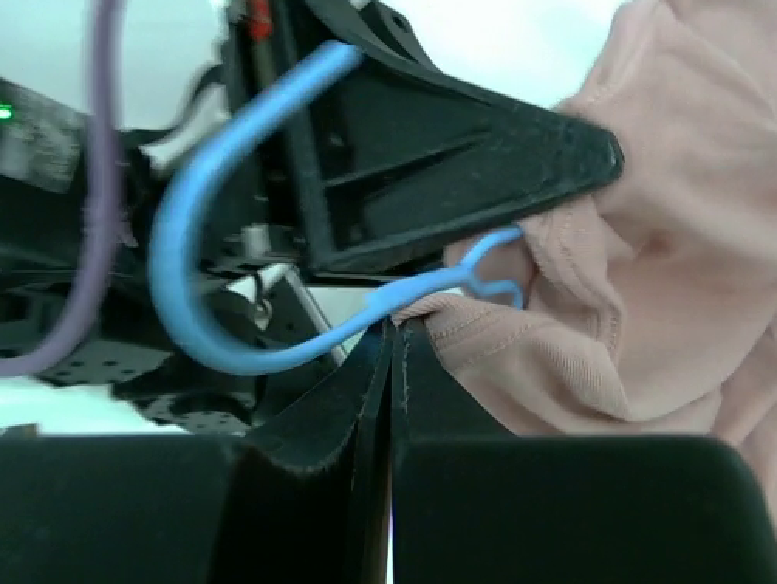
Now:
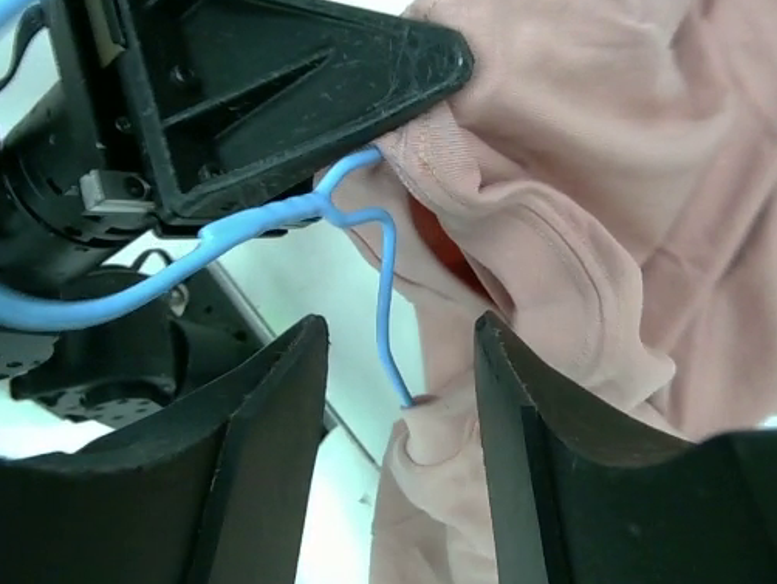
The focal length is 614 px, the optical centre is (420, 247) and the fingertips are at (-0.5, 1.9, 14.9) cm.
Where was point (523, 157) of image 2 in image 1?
[645, 242]
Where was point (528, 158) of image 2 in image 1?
[649, 244]
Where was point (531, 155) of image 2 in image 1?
[653, 241]
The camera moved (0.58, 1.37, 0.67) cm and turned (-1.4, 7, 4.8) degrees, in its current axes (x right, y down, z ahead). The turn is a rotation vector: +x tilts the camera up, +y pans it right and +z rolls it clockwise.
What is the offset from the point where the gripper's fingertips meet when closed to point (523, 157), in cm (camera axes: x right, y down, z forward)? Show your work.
In image 1: (645, 242)
Lens distortion: small
Corrected for the turn = (645, 242) rotated by (1.4, -7, -4.8) degrees = (562, 212)
Parallax in y = 212 - 157 = 55 px
Pixels from centre = 212 - 247 = -35 px
Depth = (focal length · move down - pixels from centre · move ahead) / parallax = (614 · 1.37 - (-35) · 0.67) / 55 = (841.18 - (-23.45)) / 55 = 864.63 / 55 = 15.7 cm
Right of the camera = (x - centre x) · depth / focal length = (523 - 420) · 15.7 / 614 = 2.6 cm
Down from the camera = (y - centre y) · depth / focal length = (157 - 247) · 15.7 / 614 = -2.3 cm
From the fingertips = (right, down, depth) - fingertips = (2.6, -2.3, 15.7) - (-0.5, 1.9, 14.9) = (3.1, -4.2, 0.8) cm
Would the fingertips close on that exact spot? no
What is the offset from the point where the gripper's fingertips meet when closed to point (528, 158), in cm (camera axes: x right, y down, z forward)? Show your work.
In image 1: (649, 244)
Lens distortion: small
Corrected for the turn = (649, 244) rotated by (1.4, -7, -4.8) degrees = (565, 214)
Parallax in y = 214 - 158 = 56 px
Pixels from centre = 214 - 247 = -33 px
Depth = (focal length · move down - pixels from centre · move ahead) / parallax = (614 · 1.37 - (-33) · 0.67) / 56 = (841.18 - (-22.11)) / 56 = 863.29 / 56 = 15.4 cm
Right of the camera = (x - centre x) · depth / focal length = (528 - 420) · 15.4 / 614 = 2.7 cm
Down from the camera = (y - centre y) · depth / focal length = (158 - 247) · 15.4 / 614 = -2.2 cm
From the fingertips = (right, down, depth) - fingertips = (2.7, -2.2, 15.4) - (-0.5, 1.9, 14.9) = (3.2, -4.1, 0.5) cm
Would the fingertips close on that exact spot? no
